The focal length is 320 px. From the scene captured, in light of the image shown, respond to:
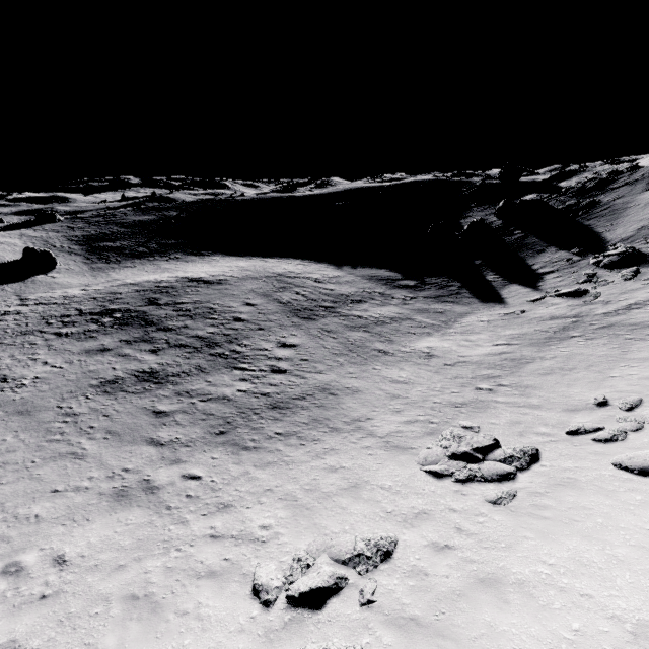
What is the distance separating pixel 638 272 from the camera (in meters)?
21.5

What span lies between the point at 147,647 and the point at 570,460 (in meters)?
11.7

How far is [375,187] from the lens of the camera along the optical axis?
67500 millimetres

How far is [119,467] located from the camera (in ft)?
39.1

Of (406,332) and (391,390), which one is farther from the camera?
(406,332)

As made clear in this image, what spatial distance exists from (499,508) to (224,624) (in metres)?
7.11

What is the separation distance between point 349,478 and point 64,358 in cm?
1935

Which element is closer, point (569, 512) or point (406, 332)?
point (569, 512)

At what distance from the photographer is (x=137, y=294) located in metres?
30.3

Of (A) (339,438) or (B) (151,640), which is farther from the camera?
(A) (339,438)

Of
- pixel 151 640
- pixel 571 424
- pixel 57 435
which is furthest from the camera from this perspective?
pixel 57 435

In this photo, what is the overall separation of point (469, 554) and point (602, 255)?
27248 millimetres

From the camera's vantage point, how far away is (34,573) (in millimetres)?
8188

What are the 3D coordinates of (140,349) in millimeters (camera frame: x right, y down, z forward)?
(-11858, 1601, 20906)

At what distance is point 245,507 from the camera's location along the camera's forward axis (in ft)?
32.5

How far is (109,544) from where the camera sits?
895 centimetres

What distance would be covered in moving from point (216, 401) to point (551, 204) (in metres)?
42.4

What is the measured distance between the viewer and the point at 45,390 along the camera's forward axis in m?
16.8

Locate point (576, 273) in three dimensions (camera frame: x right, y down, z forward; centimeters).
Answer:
(1945, -395, 2505)

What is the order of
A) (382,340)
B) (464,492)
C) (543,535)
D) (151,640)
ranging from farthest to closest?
(382,340) > (464,492) > (543,535) > (151,640)

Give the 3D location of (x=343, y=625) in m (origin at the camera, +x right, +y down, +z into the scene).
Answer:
(0.37, 5.92, 6.39)

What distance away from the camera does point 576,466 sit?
950 cm

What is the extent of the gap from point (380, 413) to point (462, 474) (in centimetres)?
494
